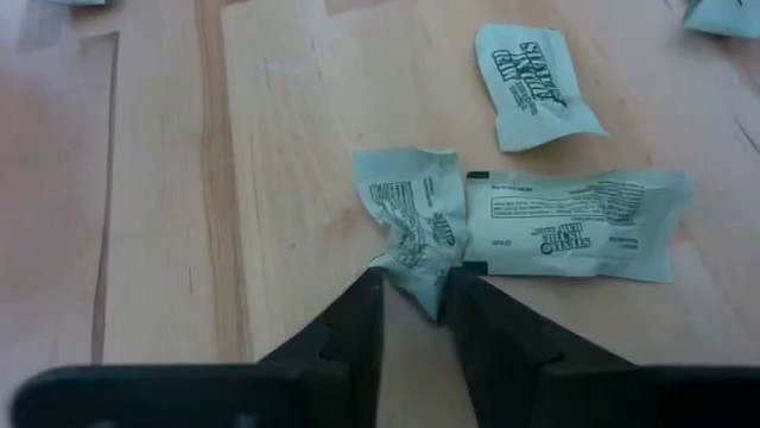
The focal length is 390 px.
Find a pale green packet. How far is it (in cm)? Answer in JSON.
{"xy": [582, 226], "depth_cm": 10.7}
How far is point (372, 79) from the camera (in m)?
0.142
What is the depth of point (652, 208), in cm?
10.9
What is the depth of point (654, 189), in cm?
10.9
